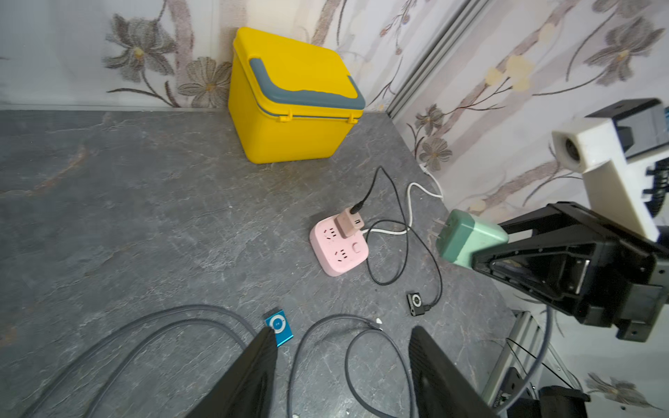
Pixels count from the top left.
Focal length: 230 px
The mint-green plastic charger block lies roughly 0.15 metres from the fingertips.
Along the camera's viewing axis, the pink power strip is 0.43 metres out.
